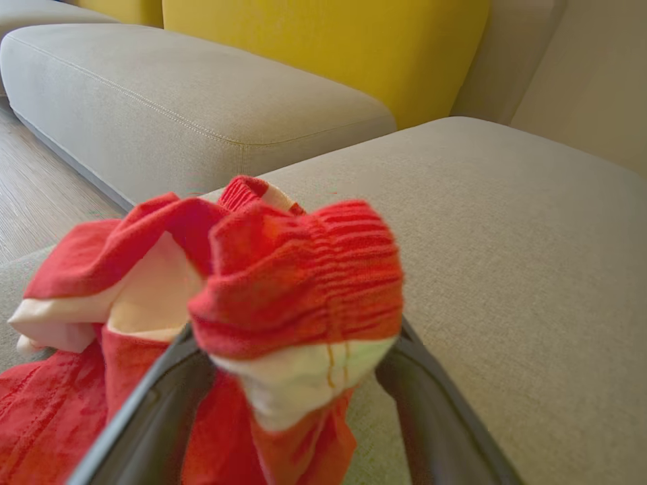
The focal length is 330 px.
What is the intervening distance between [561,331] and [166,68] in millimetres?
699

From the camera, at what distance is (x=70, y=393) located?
12.4 cm

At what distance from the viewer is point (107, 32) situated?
0.78 m

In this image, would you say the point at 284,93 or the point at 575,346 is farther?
the point at 284,93

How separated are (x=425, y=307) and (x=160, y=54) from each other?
74.0 centimetres

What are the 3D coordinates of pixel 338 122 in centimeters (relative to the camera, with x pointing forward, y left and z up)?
(57.7, -2.5, 20.3)

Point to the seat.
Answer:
[536, 236]

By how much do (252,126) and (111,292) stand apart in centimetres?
40.1

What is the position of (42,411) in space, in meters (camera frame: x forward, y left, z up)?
(0.117, 0.108, -0.065)

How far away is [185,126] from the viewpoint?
48.1 centimetres

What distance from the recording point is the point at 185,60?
0.65 meters

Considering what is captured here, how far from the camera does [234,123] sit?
18.44 inches

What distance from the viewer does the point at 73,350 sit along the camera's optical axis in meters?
0.13

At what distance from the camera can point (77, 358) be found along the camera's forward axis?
13.2cm

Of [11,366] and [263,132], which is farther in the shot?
[263,132]

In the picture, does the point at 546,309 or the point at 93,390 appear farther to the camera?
the point at 546,309

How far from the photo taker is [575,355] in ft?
0.68

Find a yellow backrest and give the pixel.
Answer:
(321, 46)

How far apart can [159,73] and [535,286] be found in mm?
659
